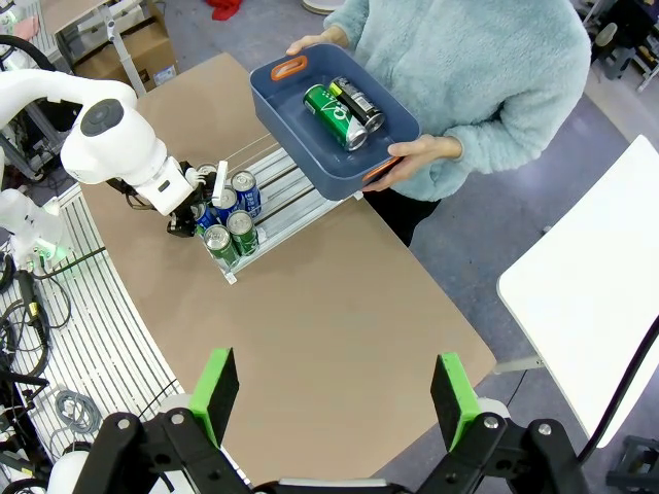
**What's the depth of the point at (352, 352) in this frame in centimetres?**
76.9 cm

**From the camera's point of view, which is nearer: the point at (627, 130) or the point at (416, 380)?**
the point at (416, 380)

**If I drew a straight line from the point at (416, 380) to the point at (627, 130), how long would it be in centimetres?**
322.8 cm

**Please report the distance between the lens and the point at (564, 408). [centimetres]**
159.3 cm

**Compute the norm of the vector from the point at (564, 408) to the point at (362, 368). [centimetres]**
157.9 cm

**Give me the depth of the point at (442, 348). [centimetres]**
78.2 cm

